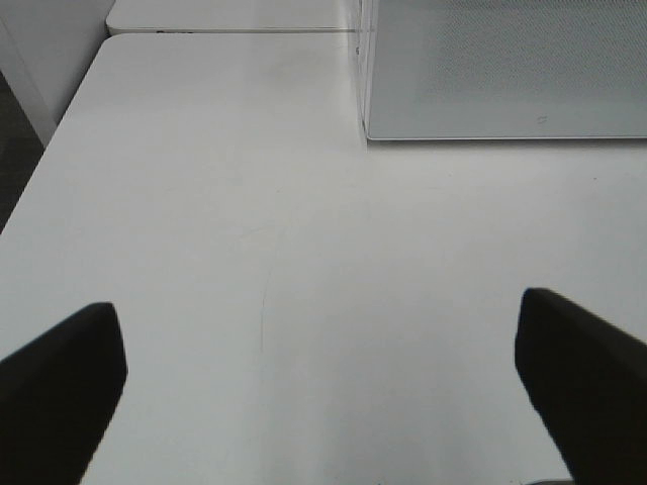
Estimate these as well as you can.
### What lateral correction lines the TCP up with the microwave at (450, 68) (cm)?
Right: 12.0 centimeters.

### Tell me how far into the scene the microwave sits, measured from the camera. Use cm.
Roughly 44.8 centimeters.

